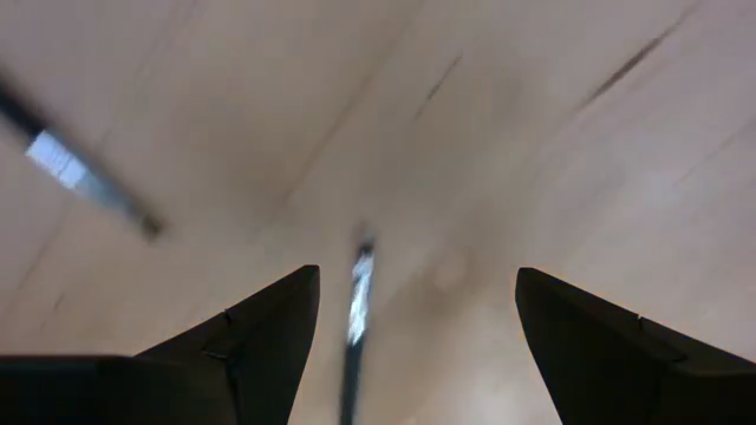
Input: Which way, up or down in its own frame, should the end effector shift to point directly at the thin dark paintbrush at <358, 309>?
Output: Move down.
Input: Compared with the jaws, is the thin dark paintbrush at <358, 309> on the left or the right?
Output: Left, that's it.
